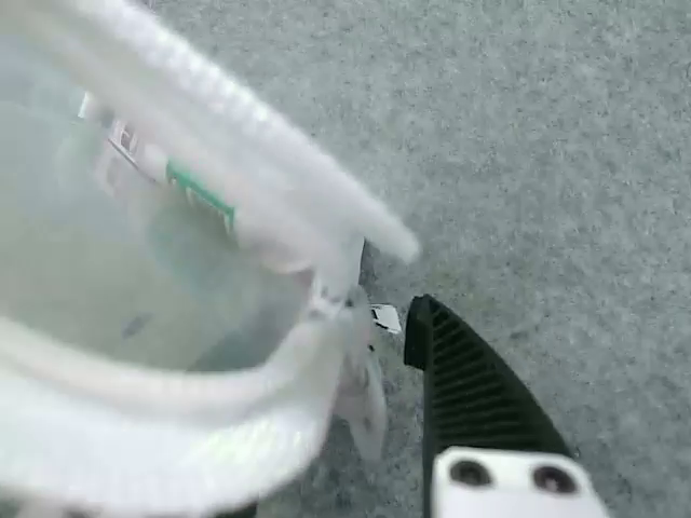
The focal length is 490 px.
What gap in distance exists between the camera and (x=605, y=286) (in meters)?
0.238

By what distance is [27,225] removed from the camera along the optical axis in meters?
0.175

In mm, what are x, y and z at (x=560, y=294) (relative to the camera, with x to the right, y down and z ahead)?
(105, 19, 235)

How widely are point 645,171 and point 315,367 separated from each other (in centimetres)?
24.4

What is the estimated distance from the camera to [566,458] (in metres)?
0.066

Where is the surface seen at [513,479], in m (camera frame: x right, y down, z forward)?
(0.022, 0.028, 0.062)

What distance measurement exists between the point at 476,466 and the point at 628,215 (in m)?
0.233

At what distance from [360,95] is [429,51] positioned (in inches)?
2.00

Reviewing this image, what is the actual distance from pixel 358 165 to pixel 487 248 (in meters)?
0.076

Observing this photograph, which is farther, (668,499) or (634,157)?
(634,157)

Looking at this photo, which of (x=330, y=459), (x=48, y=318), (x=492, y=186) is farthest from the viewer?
(x=492, y=186)

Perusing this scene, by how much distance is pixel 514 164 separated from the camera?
0.257m

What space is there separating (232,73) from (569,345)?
21.7 centimetres

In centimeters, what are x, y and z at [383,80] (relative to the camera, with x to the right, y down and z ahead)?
(2.4, -9.5, 26.9)

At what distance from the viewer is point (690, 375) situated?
0.226 m

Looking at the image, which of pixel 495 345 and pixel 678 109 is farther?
pixel 678 109

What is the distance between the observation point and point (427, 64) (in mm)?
275

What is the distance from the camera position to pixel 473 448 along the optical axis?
7.0 centimetres

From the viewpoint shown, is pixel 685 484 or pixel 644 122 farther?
pixel 644 122

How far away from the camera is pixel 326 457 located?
0.203m

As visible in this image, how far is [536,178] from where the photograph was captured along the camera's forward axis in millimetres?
255

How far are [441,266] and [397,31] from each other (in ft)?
0.463

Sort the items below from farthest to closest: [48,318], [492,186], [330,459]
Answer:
[492,186] → [330,459] → [48,318]
